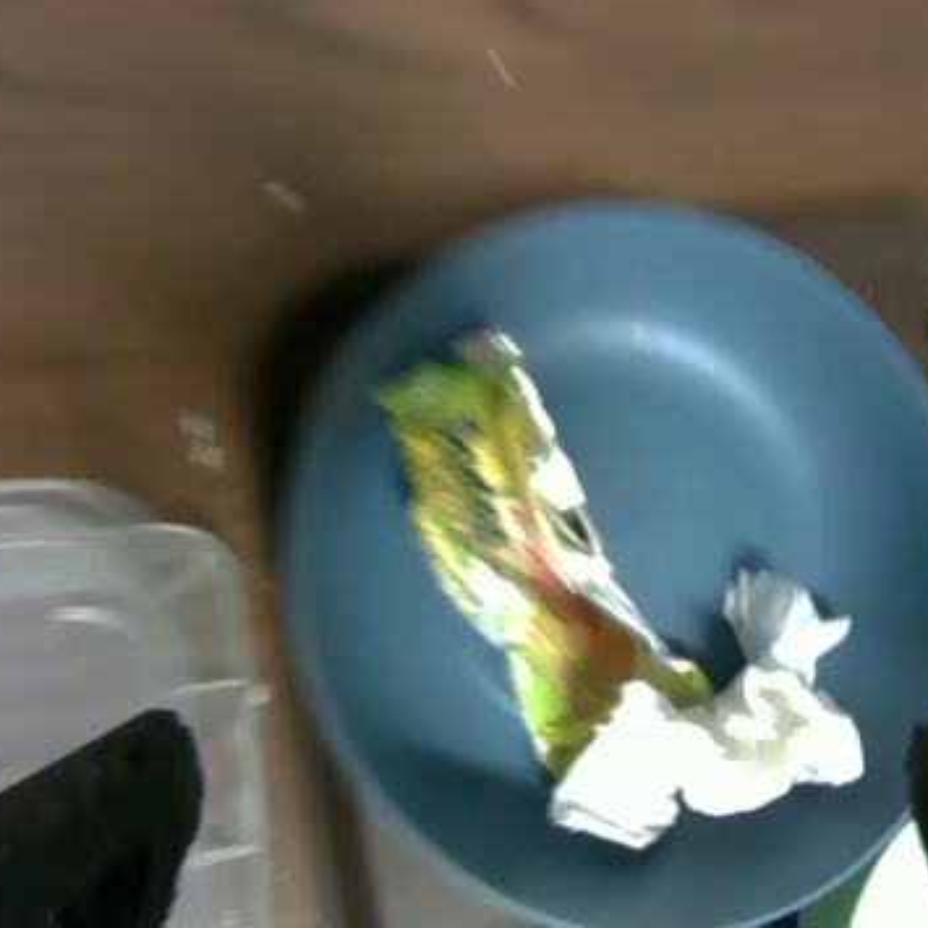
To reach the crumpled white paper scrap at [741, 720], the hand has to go right.
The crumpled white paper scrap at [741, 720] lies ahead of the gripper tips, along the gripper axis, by 115mm.
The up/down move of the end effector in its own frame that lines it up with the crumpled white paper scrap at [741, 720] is 102mm down.
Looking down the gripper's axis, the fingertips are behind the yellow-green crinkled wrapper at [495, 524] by 145mm.
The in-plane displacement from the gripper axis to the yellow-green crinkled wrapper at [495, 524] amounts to 16mm to the left and 55mm down.
